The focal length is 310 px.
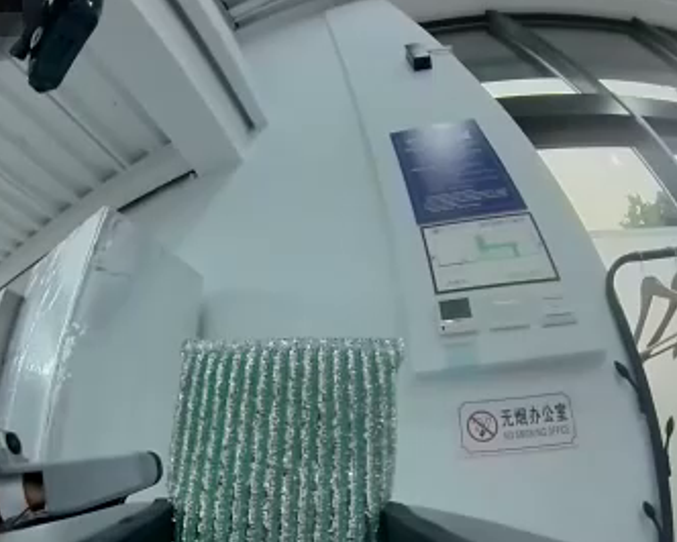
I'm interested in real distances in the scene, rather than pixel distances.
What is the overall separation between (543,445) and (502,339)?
231 mm

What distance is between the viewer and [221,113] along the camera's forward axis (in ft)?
3.985

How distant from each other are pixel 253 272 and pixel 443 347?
589 millimetres

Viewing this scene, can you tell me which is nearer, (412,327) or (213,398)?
(213,398)

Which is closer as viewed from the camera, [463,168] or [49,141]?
[463,168]

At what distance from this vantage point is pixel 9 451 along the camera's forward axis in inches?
4.27

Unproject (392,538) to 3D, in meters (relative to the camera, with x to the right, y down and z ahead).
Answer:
(0.018, 0.068, 0.062)

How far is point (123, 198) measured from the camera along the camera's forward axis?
4.537ft

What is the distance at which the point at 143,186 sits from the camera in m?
1.369

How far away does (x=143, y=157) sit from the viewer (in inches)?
57.42

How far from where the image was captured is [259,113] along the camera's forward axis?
142.5cm

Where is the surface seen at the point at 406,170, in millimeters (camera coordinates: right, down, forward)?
(213, -313, 987)

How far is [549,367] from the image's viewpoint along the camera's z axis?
1.978 ft

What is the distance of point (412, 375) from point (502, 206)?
51.1 cm

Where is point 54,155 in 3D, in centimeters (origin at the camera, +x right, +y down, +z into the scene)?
(-149.8, -75.2, 128.6)

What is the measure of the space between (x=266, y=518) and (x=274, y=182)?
47.11 inches

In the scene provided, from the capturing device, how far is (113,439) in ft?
1.354

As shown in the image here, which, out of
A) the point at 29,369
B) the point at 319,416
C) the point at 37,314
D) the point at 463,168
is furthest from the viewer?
the point at 463,168

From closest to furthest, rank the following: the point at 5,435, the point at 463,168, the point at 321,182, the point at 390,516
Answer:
the point at 390,516
the point at 5,435
the point at 463,168
the point at 321,182

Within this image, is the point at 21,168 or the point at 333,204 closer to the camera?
the point at 333,204

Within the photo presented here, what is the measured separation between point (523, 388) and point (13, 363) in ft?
3.884

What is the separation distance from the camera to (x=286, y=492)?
0.235 feet

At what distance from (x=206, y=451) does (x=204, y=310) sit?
89.8cm
